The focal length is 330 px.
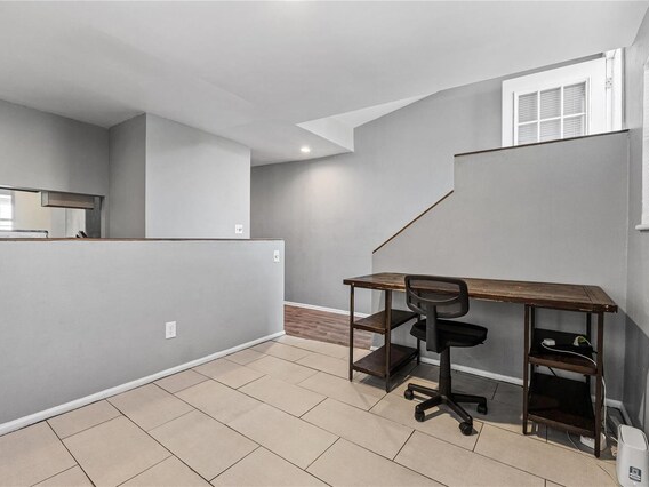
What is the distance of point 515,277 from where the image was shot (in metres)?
2.61

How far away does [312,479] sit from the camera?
5.14ft

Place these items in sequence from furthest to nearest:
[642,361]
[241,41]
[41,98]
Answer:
[41,98], [241,41], [642,361]

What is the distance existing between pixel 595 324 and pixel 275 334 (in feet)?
9.82

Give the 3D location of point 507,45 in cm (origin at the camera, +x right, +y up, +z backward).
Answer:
(122, 132, -216)

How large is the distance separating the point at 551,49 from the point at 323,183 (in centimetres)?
352

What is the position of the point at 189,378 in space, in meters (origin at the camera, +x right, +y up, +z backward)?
(-1.13, -1.13, -2.73)

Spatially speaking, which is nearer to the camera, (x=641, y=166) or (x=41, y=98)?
(x=641, y=166)

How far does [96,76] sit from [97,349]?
2.24 metres

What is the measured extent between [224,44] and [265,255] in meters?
2.14

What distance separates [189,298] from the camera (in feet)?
9.74

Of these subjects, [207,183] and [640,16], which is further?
[207,183]

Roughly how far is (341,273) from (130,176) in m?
3.12

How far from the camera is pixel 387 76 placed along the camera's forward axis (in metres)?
2.62

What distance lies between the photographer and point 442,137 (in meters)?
4.24

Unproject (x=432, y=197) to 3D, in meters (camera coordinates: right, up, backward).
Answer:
(1.44, 0.61, -4.32)

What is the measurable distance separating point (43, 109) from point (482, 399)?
489 cm

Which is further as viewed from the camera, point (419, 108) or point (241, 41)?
point (419, 108)

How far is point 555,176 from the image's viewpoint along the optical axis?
2450 mm

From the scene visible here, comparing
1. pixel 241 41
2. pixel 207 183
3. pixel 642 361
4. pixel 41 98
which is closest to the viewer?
pixel 642 361

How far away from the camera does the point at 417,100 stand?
4.42 meters

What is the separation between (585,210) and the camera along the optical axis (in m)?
2.36

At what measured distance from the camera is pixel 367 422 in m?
2.06
